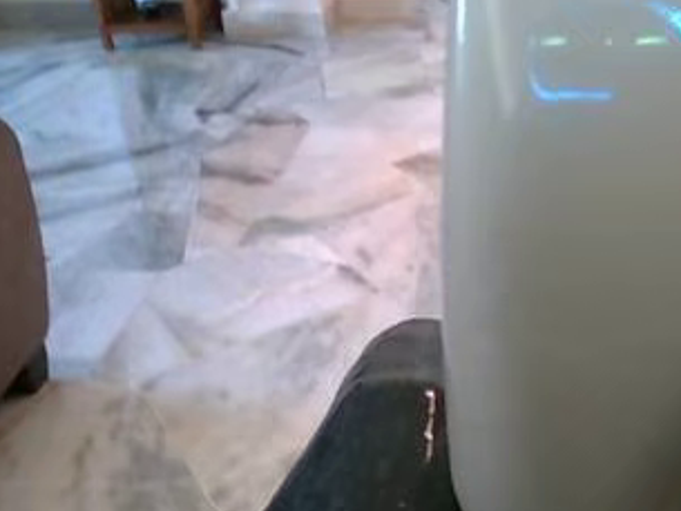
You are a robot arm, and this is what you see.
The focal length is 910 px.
dist the surface at x=572, y=498 to the surface at x=396, y=458? Roughly 0.012m in a straight line.
camera to the surface at x=385, y=492 distance pls 0.057m, roughly.
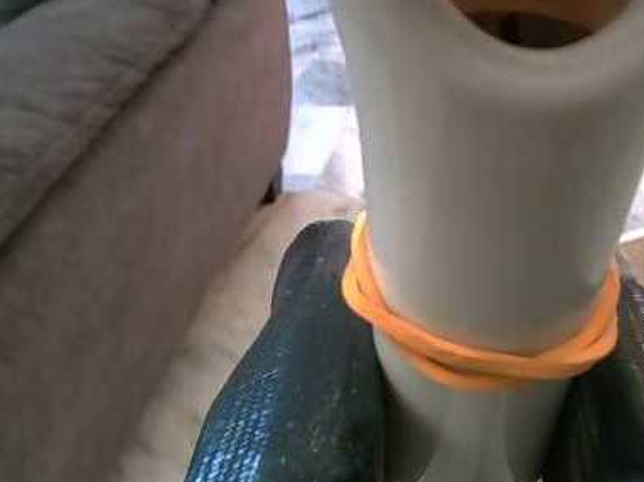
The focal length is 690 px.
dist the surface at x=509, y=91 to the surface at x=381, y=410? Roughly 0.033m in a straight line.
camera to the surface at x=203, y=100 distance pls 0.962m, roughly.
